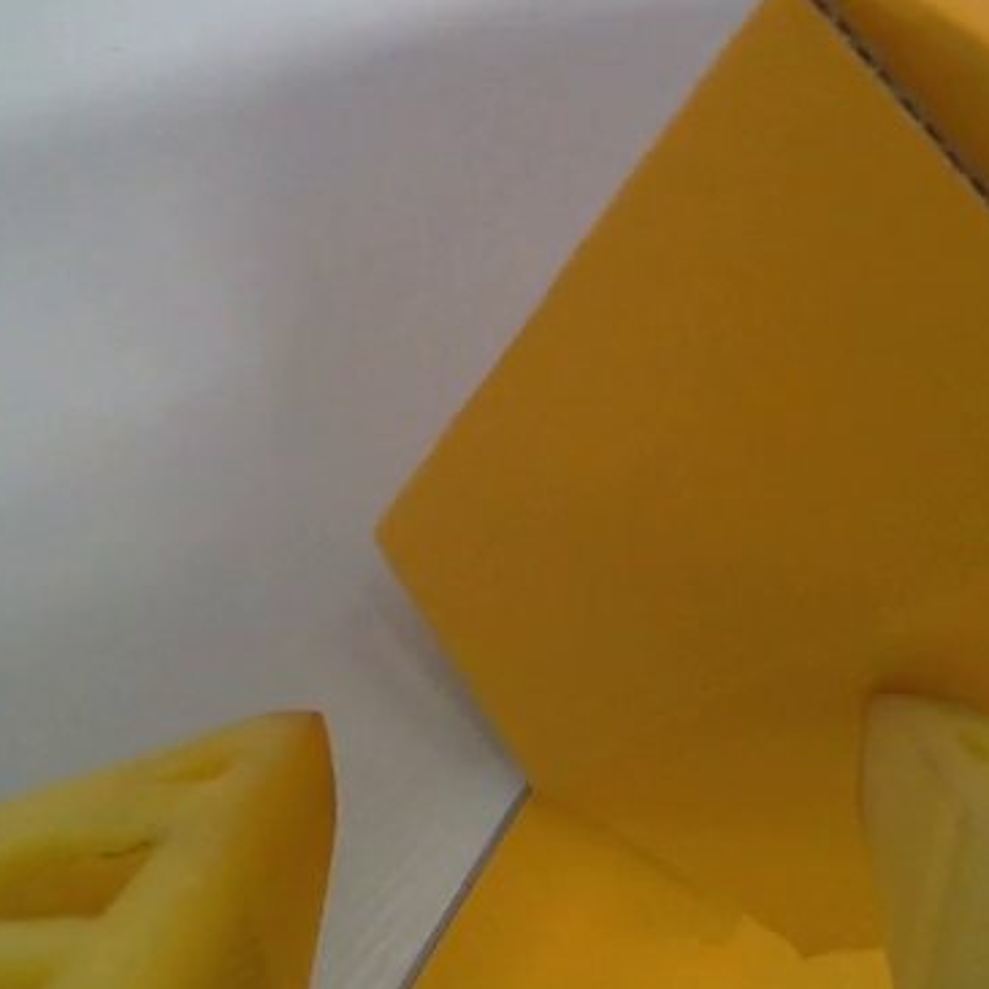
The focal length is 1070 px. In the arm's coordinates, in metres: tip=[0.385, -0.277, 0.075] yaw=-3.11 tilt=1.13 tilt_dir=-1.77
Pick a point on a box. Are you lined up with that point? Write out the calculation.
Box: pixel (787, 535)
Spot straight below the gripper: (383, 871)
Error right in the image ≈ 0.012 m
Error up in the image ≈ 0.017 m
Image right, in the arm's axes = (cos(yaw), sin(yaw)) = (cos(-3.11), sin(-3.11)) = (-1.000, -0.032)
Image up, in the arm's axes = (-sin(yaw), cos(yaw)) = (0.032, -1.000)
Move = error right * image right + error up * image up = 0.012 * (-1.000, -0.032) + 0.017 * (0.032, -1.000) = (-0.011, -0.017) m
Goal = tip + move = (0.385, -0.277) + (-0.011, -0.017) = (0.374, -0.294) m
Length of the move = sqrt((-0.011)^2 + (-0.017)^2) = 0.02025 m
Lined up (within 0.02 m)? 0.02025 >= 0.02, so no
